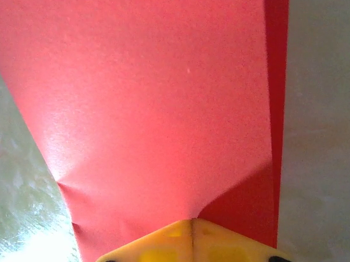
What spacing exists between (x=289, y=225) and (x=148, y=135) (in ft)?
0.18

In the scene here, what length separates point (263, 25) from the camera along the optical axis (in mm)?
61

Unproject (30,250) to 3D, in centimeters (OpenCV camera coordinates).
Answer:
(-9.7, 8.0, 16.9)

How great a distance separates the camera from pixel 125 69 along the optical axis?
0.278 ft

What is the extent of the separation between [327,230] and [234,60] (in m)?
0.06

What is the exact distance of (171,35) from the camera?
0.07 meters

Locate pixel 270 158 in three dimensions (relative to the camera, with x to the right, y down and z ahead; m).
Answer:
(0.028, 0.008, 0.071)

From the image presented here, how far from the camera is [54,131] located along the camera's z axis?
0.12 meters

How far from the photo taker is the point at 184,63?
0.07 m

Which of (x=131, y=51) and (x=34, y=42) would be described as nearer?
(x=131, y=51)

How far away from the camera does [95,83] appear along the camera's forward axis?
3.70 inches

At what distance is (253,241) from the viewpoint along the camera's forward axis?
0.07m

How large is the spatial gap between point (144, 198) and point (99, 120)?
0.04 meters

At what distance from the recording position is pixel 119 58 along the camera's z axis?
0.09m

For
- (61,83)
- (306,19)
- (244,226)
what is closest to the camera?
(306,19)

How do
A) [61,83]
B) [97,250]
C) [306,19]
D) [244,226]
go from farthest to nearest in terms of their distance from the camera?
1. [97,250]
2. [61,83]
3. [244,226]
4. [306,19]

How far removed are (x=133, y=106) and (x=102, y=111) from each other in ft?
0.05

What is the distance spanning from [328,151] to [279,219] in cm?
2.6

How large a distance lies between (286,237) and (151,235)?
0.141 ft

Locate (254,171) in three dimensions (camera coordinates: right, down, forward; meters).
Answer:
(0.024, 0.012, 0.074)

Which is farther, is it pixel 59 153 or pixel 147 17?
pixel 59 153

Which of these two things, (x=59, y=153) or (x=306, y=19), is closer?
(x=306, y=19)

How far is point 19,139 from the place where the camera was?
141 mm
